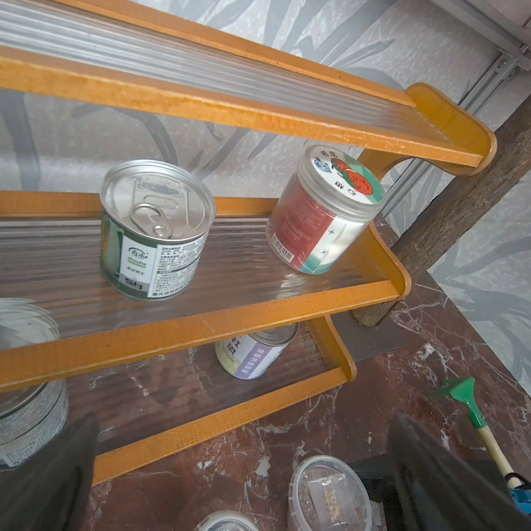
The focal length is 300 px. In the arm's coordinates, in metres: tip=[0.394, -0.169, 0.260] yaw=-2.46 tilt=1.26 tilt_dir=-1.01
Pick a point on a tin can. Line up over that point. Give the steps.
Tin can: at (154, 230)
Going straight down, the gripper lands at: (144, 521)
Gap right in the image ≈ -0.044 m (measured in the arm's xy plane; from this camera angle, the point appears right of the landing spot)
Gap up in the image ≈ 0.111 m
Image right, in the arm's axes = (cos(yaw), sin(yaw)) = (cos(-2.46), sin(-2.46)) = (-0.777, -0.630)
Image up, in the arm's axes = (-sin(yaw), cos(yaw)) = (0.630, -0.777)
Move = gap right × image right + gap up × image up = -0.044 × (-0.777, -0.630) + 0.111 × (0.630, -0.777) = (0.104, -0.059) m
Goal = tip + move = (0.394, -0.169) + (0.104, -0.059) = (0.498, -0.228) m
Distance to move = √(0.104² + (-0.059)²) = 0.120 m
Lined up already (within 0.02 m)? 0.120 ≥ 0.02, so no
